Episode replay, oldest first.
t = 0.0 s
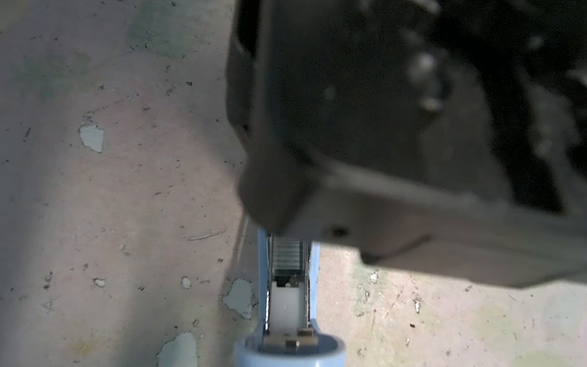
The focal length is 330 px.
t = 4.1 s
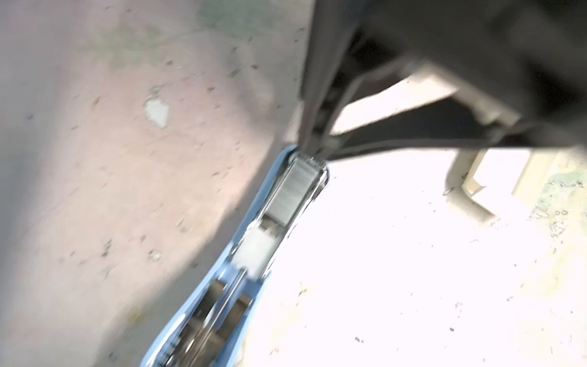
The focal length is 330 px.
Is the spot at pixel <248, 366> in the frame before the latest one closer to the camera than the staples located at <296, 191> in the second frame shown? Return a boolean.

True

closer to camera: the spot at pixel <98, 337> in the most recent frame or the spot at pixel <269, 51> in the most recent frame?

The spot at pixel <98, 337> in the most recent frame.

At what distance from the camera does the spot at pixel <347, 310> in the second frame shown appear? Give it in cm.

15.4cm.

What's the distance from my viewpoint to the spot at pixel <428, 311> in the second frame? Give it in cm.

15.9cm.

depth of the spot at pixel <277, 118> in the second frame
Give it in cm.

16.1cm.

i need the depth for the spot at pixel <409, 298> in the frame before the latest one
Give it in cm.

16.2cm.

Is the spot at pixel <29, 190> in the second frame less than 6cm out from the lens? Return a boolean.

False

